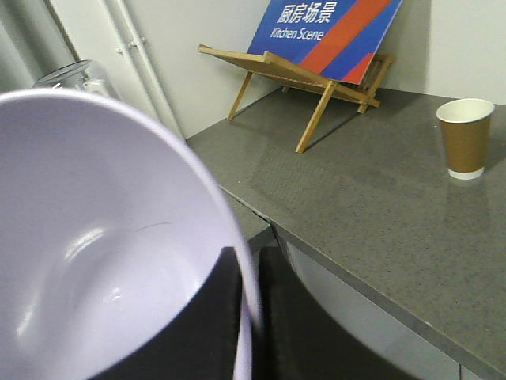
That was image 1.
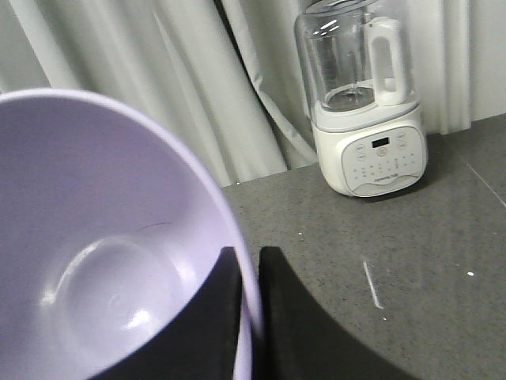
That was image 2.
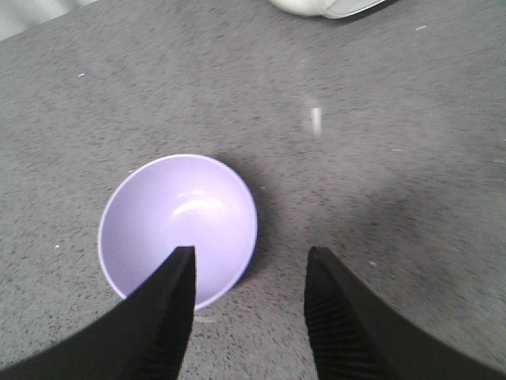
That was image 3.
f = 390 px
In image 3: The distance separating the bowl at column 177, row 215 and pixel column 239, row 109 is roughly 12.5 centimetres.
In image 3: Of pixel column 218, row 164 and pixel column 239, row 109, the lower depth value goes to pixel column 218, row 164.
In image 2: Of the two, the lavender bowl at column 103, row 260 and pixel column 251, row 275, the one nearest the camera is pixel column 251, row 275.
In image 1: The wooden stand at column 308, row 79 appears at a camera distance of 96.7 centimetres.
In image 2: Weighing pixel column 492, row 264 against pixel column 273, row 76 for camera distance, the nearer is pixel column 492, row 264.
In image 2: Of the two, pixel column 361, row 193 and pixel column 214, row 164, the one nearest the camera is pixel column 361, row 193.
